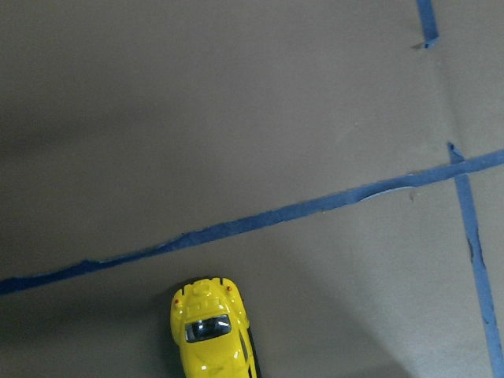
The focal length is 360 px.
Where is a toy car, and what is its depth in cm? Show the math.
Position in the image: (209, 320)
Opposite edges: (175, 340), (248, 324)
Span in pixels = sqrt((248 - 175)**2 + (340 - 324)**2) = 75 px
Actual span ~ 4.4 cm
Depth = focal length * actual span / span in pixels = 360 * 4.4 / 75 = 21.1 cm
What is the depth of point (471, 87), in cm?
24.6
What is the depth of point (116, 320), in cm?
23.5
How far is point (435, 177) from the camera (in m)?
0.248
